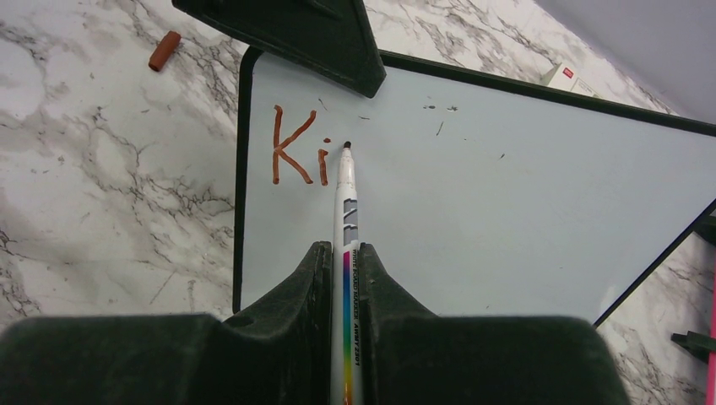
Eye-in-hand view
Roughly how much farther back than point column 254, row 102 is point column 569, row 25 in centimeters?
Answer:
Approximately 33.8 cm
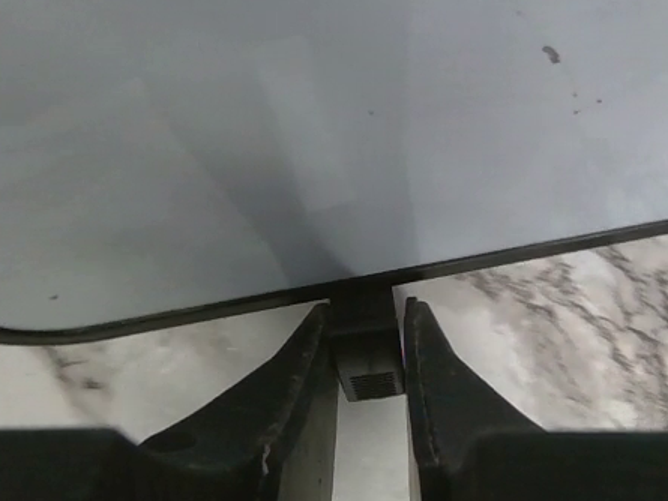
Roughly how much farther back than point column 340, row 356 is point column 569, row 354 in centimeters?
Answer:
Approximately 2.5 cm
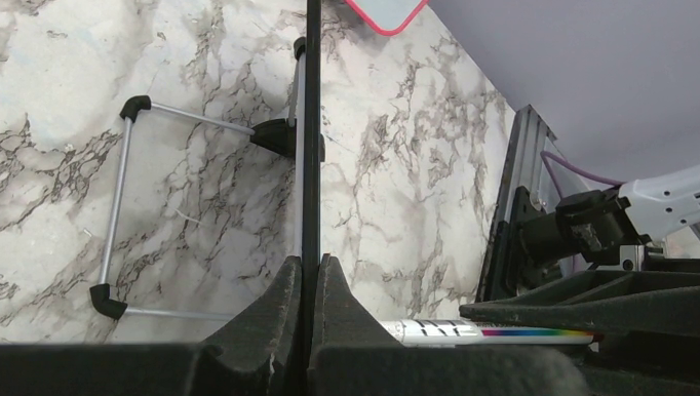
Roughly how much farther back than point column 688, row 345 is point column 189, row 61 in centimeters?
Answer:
Approximately 20.2 cm
